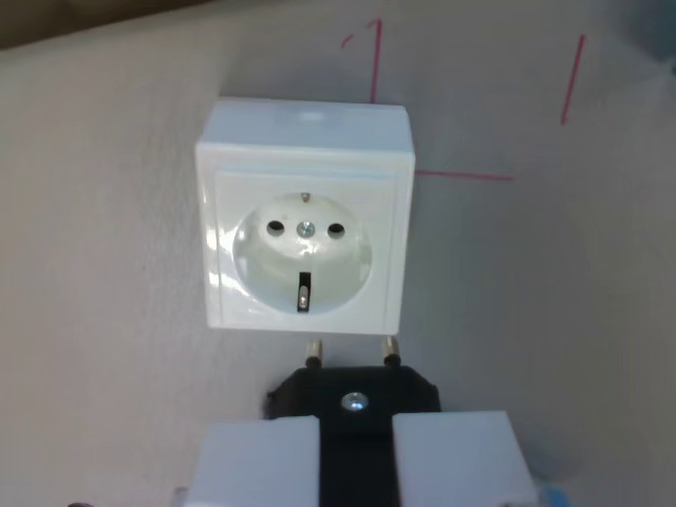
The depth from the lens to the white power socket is 0.192 m.
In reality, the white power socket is 0.058 m wide.
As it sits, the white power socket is 0.050 m tall.
